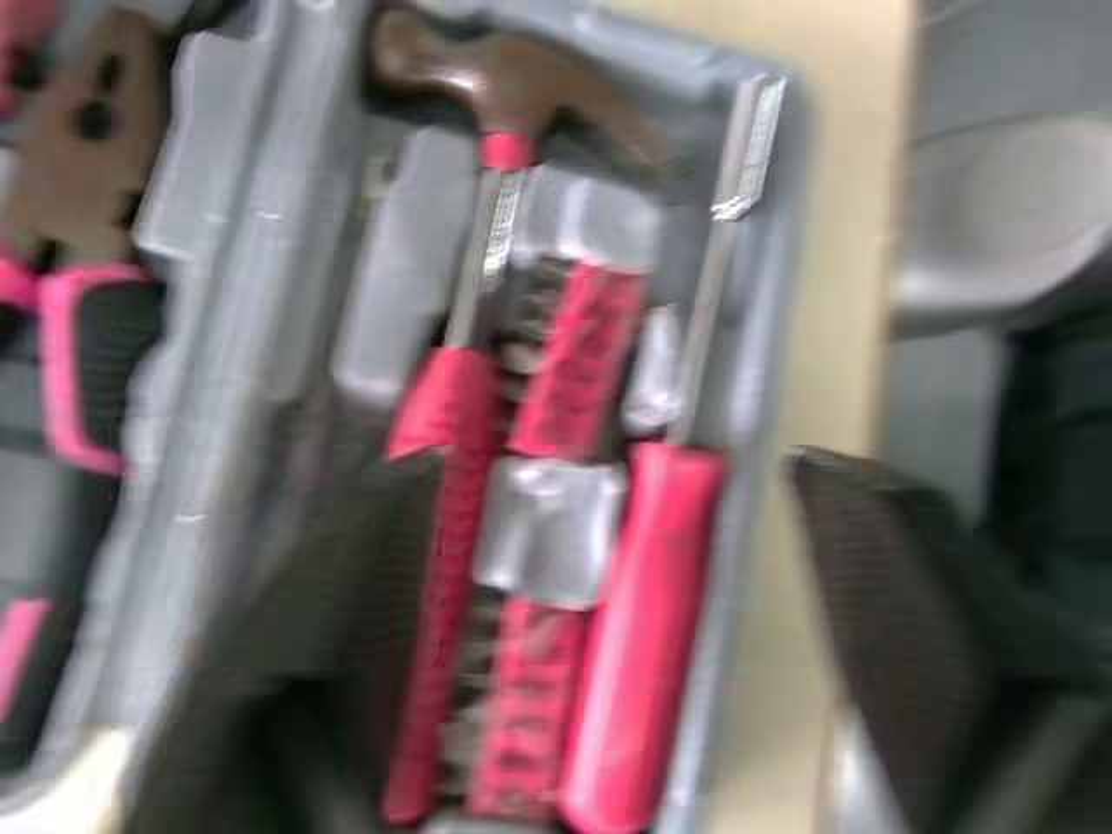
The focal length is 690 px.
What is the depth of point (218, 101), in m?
0.152
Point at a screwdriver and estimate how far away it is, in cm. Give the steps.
Pixel: (643, 629)
Edges: (635, 447), (726, 466)
Apparent size = √((726 - 635)² + (466 - 447)²) = 93 px
Real size ≈ 2.2 cm
Distance = focal length · real size / apparent size = 690 · 2.2 / 93 = 16.3 cm
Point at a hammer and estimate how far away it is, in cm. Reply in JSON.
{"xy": [515, 79], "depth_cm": 16.4}
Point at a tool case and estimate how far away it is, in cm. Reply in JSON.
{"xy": [306, 277], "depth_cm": 15.0}
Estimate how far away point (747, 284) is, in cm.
17.0
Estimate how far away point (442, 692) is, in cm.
14.7
